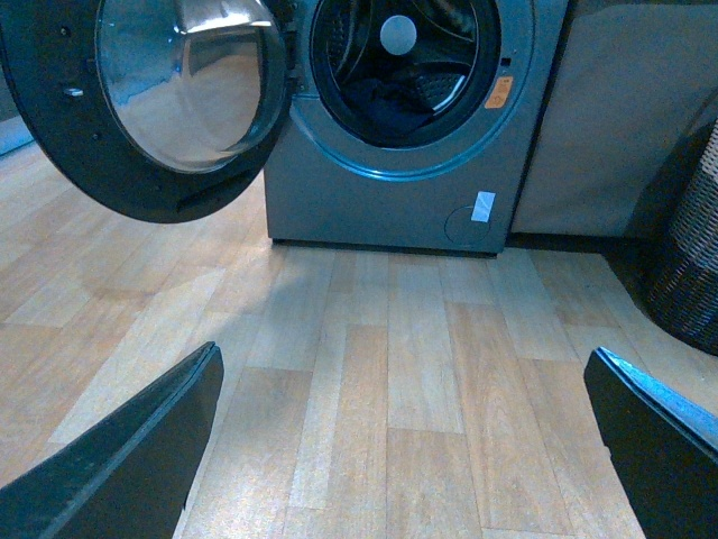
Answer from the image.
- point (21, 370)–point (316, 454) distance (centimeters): 57
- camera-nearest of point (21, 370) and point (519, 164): point (21, 370)
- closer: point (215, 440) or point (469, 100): point (215, 440)
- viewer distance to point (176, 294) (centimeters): 101
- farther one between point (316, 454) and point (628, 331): point (628, 331)
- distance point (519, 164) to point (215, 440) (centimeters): 84
